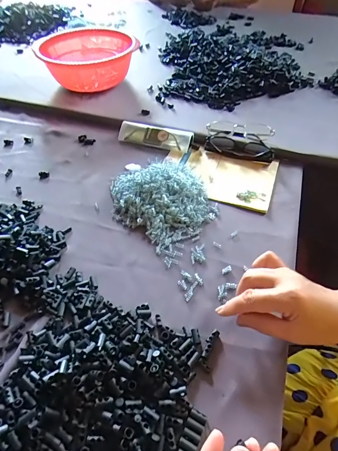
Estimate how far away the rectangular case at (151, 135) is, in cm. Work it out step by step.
Endpoints: (119, 130), (191, 143)
Actual size ≈ 15.0 cm
Size in the image = √((191 - 119)² + (143 - 130)²) = 73 px
Focal length ≈ 300 px
Depth = focal length × actual size / size in the image = 300 × 15.0 / 73 = 61.6 cm
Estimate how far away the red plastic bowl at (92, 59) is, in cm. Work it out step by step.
Endpoints: (31, 46), (139, 46)
Actual size ≈ 26.8 cm
Size in the image = 139 - 31 = 108 px
Depth = focal length × actual size / size in the image = 300 × 26.8 / 108 = 74.4 cm
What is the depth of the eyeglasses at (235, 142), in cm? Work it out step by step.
Endpoints: (204, 144), (273, 152)
Actual size ≈ 13.7 cm
Size in the image = √((273 - 204)² + (152 - 144)²) = 69 px
Depth = focal length × actual size / size in the image = 300 × 13.7 / 69 = 59.6 cm
